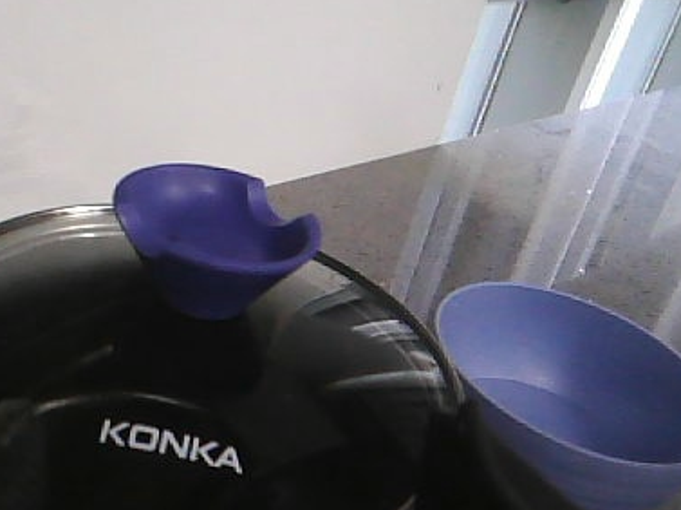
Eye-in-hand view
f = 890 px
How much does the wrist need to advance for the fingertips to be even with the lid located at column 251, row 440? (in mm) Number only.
98

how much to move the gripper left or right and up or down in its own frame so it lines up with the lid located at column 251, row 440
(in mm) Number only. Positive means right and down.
5, 64

